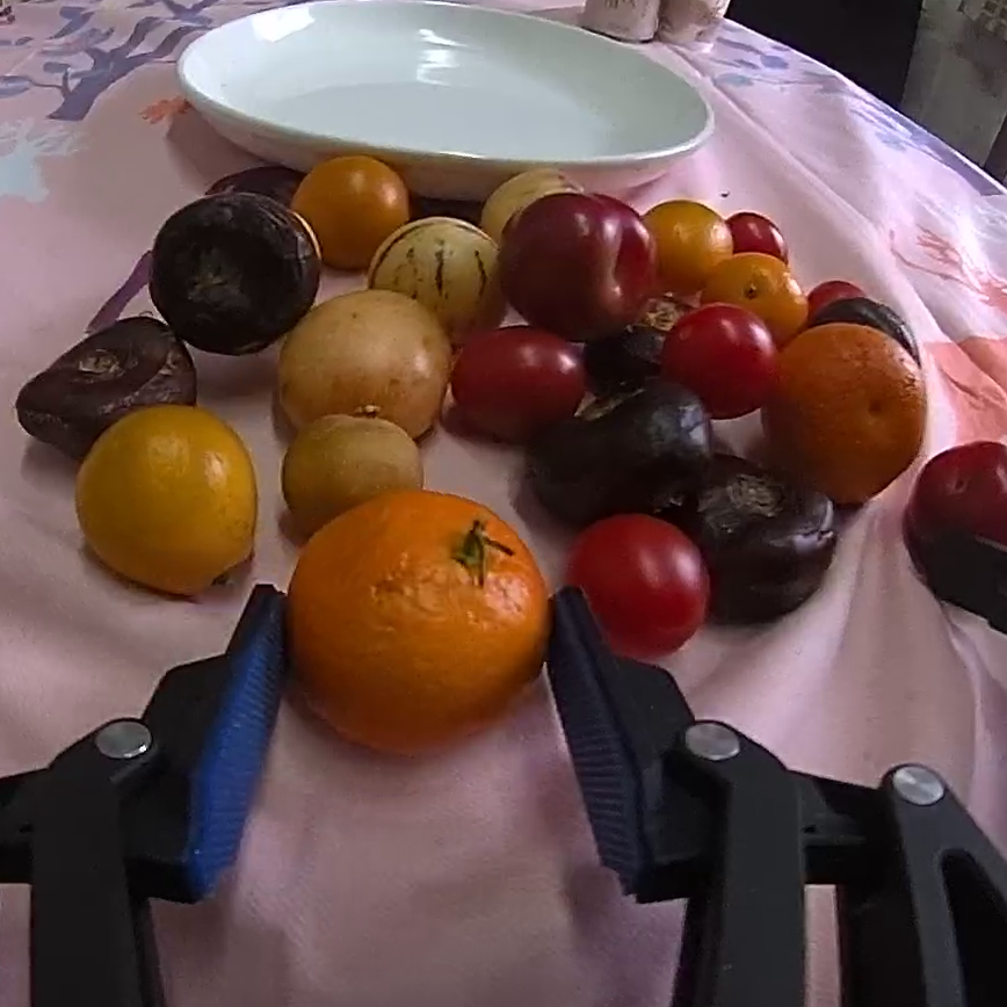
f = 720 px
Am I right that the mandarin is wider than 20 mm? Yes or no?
yes
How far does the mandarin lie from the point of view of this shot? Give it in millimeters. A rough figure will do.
101
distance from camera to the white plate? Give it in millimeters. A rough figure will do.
354
